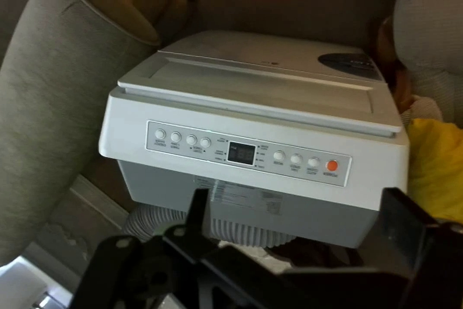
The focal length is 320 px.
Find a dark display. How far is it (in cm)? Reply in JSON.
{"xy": [241, 153], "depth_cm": 48.3}
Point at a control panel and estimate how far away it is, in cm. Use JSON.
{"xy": [268, 158], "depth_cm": 47.8}
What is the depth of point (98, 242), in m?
1.48
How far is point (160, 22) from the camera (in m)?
1.07
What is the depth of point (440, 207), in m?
0.56
